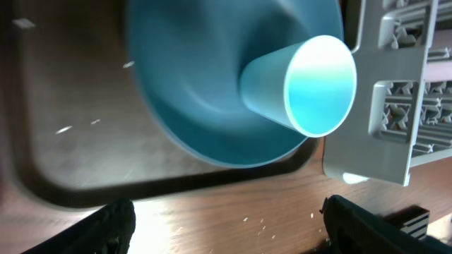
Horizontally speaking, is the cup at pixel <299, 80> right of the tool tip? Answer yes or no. Yes.
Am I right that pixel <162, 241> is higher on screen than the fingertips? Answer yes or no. No.
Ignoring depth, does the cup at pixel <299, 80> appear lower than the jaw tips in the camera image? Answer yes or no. No.
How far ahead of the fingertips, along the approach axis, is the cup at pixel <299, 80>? About 0.149 metres.
